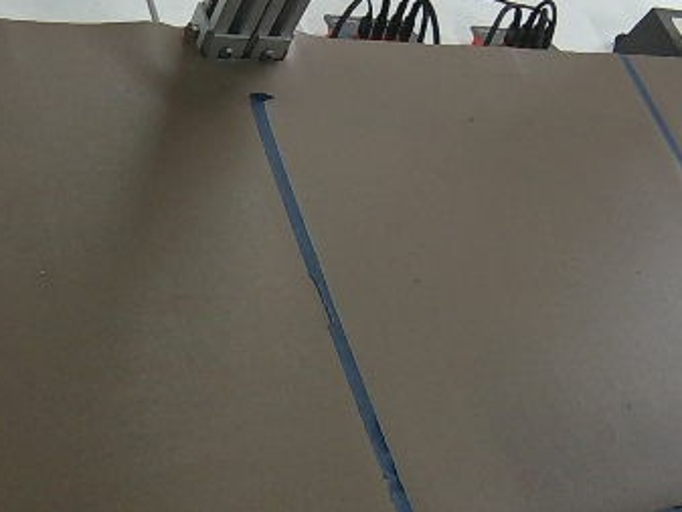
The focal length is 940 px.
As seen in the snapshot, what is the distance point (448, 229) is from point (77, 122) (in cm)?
26.4

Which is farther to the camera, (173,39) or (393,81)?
(393,81)

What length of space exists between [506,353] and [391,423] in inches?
4.40

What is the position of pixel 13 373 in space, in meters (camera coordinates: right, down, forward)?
(-0.169, 0.060, 0.477)

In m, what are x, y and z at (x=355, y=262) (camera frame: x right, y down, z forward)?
(0.009, 0.004, 0.617)

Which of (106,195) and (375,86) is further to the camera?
(375,86)

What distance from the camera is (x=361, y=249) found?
24.56 inches

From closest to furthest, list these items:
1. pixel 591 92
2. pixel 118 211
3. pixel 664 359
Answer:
pixel 118 211
pixel 664 359
pixel 591 92

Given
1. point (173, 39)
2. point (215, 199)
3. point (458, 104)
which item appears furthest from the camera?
point (458, 104)

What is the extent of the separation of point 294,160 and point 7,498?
11.70 inches

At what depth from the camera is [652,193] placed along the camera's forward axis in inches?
31.32

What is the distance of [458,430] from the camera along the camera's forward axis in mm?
579

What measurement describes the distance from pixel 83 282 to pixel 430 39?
45.3 centimetres

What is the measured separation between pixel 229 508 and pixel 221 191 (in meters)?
0.207

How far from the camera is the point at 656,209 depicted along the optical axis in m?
0.786

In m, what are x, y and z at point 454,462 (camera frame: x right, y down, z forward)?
(0.067, 0.123, 0.565)

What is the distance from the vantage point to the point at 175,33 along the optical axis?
0.651 meters

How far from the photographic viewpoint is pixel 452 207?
2.241ft

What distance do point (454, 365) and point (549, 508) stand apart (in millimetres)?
103

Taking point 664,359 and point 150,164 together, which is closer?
point 150,164

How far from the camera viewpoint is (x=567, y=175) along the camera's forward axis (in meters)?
0.760

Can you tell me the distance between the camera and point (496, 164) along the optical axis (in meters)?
0.731

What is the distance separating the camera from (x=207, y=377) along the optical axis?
524 millimetres
